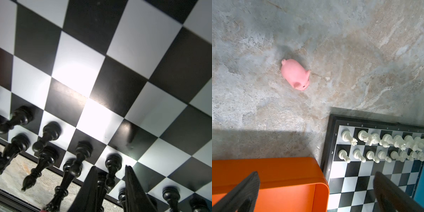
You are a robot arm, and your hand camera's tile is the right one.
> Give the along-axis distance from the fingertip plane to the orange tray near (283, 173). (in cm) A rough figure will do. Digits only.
5
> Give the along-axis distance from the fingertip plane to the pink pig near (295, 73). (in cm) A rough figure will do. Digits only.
11
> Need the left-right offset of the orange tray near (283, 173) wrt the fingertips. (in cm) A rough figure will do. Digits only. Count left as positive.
+5
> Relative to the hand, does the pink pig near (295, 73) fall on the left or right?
left
